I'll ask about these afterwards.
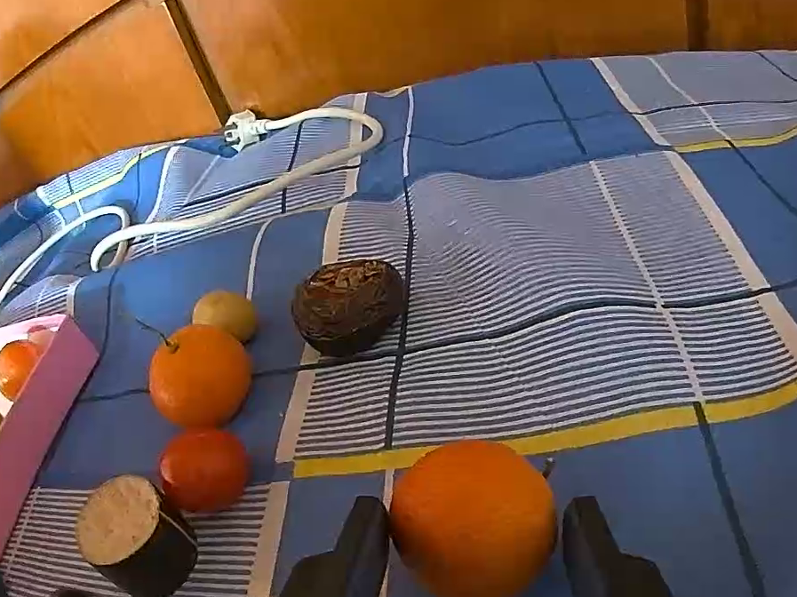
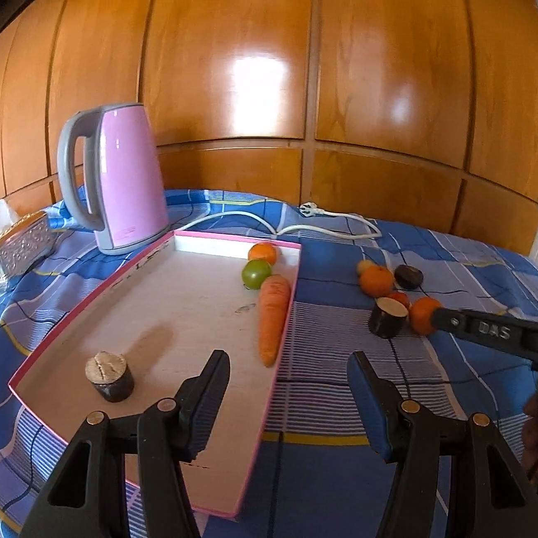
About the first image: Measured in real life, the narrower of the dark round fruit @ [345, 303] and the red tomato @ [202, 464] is the red tomato.
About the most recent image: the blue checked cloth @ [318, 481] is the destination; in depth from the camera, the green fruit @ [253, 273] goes closer
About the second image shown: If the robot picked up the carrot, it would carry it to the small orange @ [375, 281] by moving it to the right in the frame.
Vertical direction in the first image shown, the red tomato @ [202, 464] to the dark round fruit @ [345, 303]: up.
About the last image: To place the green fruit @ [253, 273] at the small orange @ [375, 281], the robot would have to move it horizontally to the right in the image.
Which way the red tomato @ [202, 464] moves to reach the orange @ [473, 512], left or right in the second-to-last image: right.
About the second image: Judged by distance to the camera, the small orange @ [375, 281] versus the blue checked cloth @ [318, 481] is farther.
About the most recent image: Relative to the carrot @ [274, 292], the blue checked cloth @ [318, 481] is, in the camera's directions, 2.9 cm right, 10.6 cm down and 11.2 cm back.
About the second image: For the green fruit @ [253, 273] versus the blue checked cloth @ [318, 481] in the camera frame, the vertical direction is up.
